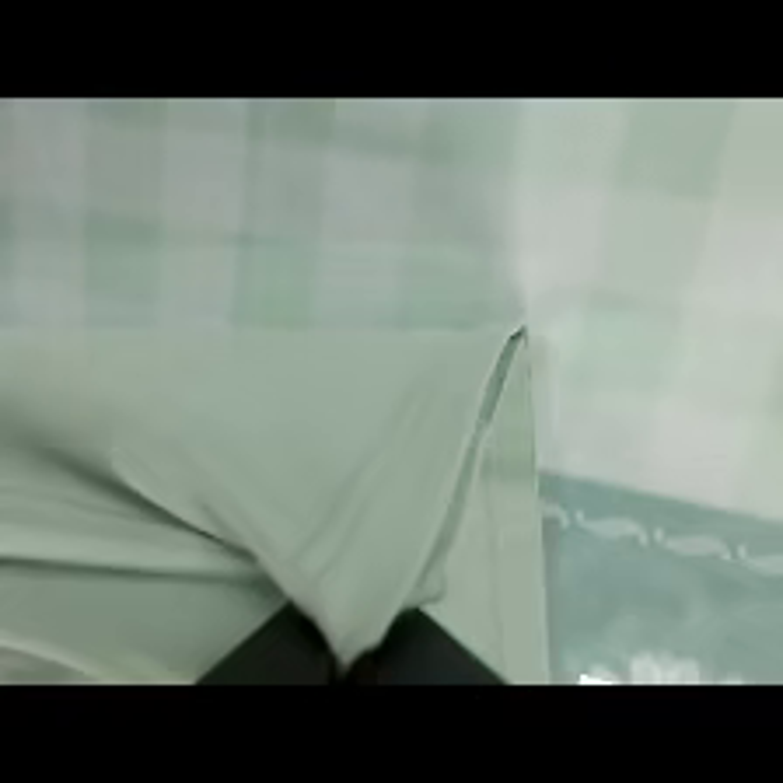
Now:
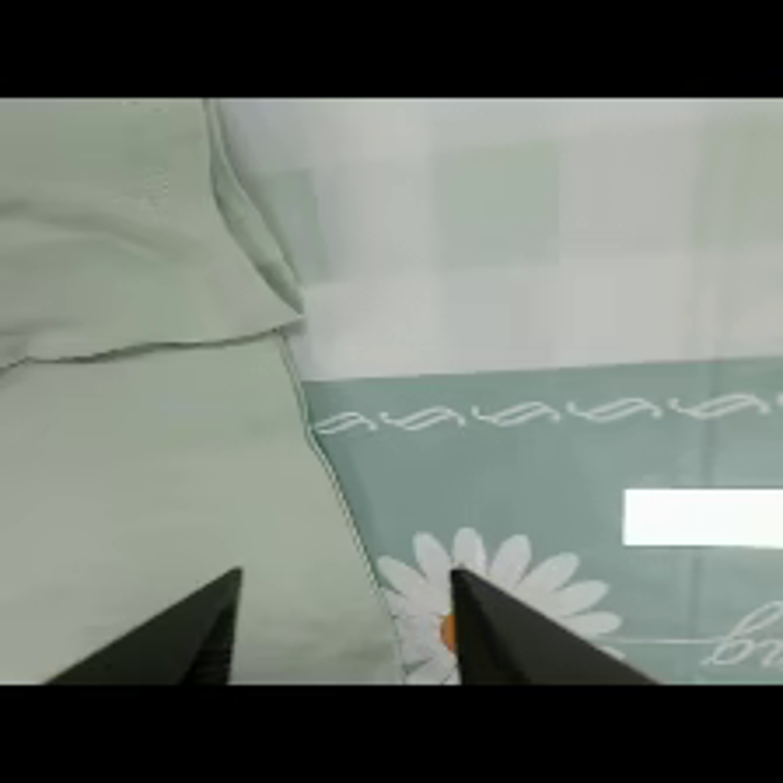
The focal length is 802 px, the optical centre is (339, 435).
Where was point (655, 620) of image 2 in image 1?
out of view
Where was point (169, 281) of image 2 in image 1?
[487, 350]
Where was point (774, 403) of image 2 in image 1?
out of view
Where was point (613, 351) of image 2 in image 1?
out of view
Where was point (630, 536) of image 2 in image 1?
out of view
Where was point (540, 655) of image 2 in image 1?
on the gripper
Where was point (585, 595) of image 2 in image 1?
out of view
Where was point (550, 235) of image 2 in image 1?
out of view
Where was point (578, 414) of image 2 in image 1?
out of view
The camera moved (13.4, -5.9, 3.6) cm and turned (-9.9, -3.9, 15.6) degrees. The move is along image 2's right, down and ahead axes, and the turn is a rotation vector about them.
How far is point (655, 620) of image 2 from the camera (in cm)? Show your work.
Match in image 1: out of view, so can't triangulate
Depth ≈ 35.4 cm
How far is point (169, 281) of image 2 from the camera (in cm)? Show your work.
Match in image 1: (487, 350)
Lens distortion: small
Without the rotation = (487, 350) rotated by (9.9, 3.9, -15.6) degrees = (501, 158)
Shift in x = 501 - 169 = 332 px
Pixels from centre = 501 - 339 = 162 px
Depth = (focal length · move right - pixels from centre · move ahead) / shift = (802 · 13.4 - 162 · 3.6) / 332 = (10746.8 - 583.2) / 332 = 10163.6 / 332 = 30.6 cm
